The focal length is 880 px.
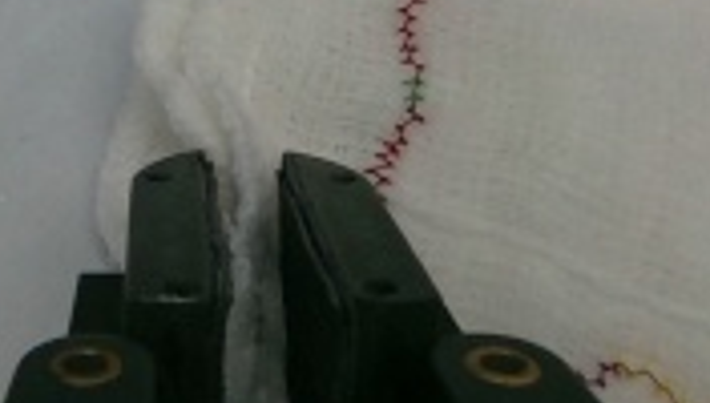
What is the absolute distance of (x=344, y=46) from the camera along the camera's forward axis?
0.125 metres

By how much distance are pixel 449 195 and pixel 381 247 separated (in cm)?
3.4

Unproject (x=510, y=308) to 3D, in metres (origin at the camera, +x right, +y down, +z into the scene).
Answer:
(0.017, 0.012, 0.107)

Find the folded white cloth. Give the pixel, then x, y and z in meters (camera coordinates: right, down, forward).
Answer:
(691,90), at (0.046, -0.016, 0.136)

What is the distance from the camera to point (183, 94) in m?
0.109

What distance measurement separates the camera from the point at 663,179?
0.408 ft

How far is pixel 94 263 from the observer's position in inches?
4.65

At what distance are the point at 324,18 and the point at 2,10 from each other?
5.1 cm

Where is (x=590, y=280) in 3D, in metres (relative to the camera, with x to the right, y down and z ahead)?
(0.027, 0.009, 0.113)

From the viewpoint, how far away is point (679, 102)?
0.134m

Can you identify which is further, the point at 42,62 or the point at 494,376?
the point at 42,62

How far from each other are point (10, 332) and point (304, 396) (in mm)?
48

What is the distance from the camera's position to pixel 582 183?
0.120m

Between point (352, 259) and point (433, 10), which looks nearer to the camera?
point (352, 259)

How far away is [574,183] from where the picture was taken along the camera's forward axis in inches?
4.72

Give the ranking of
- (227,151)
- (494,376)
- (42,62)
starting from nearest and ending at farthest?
1. (494,376)
2. (227,151)
3. (42,62)

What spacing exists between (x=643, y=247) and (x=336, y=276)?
5.3 cm

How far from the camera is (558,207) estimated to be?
117 mm
